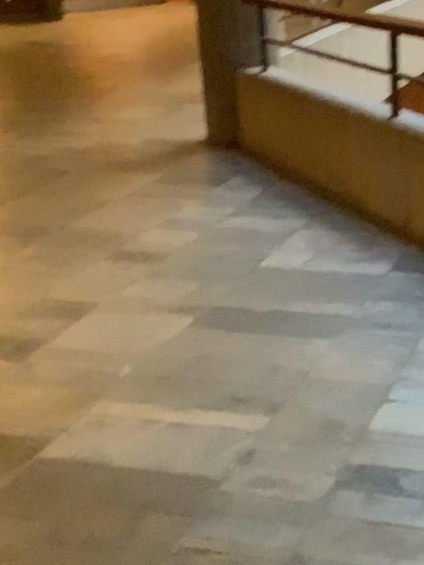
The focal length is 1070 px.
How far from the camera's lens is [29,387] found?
363cm

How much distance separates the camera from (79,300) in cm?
440

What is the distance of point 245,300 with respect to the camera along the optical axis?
427 centimetres

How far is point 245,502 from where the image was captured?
279cm

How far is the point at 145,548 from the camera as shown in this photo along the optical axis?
263cm

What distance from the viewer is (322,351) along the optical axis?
3727 millimetres

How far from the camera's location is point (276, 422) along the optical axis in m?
3.23

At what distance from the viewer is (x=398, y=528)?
103 inches
